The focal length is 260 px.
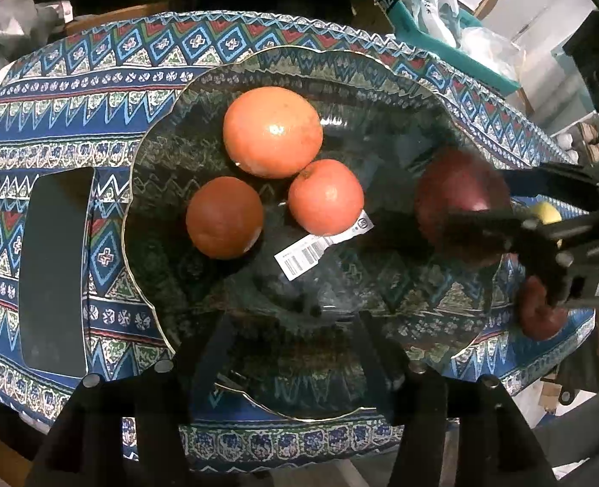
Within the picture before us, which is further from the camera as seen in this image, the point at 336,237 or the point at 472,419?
the point at 336,237

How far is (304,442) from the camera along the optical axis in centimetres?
13.7

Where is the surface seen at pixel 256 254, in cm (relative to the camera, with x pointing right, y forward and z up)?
(-2.9, 17.3, -0.7)

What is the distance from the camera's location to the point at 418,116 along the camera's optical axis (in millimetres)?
174

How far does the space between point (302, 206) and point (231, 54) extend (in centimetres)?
17.1

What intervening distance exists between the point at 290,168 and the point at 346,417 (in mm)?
170

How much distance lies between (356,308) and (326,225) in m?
0.067

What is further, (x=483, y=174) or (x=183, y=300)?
(x=183, y=300)

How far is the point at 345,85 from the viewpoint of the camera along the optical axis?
0.177 m

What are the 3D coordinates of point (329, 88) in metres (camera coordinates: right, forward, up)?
(0.025, 0.178, 0.120)

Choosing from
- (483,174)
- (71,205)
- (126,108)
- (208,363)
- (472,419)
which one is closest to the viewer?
(472,419)

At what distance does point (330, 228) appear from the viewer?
153 millimetres

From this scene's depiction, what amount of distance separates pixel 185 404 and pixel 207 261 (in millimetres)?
114

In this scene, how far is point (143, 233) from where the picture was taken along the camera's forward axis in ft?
0.439

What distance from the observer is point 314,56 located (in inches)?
6.40

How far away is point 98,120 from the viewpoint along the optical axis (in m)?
0.162

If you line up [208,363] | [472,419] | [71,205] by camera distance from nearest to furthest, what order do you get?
[472,419]
[208,363]
[71,205]

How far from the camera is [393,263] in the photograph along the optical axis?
0.187 metres

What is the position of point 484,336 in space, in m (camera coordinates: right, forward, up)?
(0.158, 0.173, -0.078)

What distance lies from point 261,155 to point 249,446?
0.599 feet

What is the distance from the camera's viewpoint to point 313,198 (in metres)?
0.145

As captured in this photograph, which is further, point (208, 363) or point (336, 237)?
point (336, 237)

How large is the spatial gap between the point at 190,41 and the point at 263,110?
14.6cm
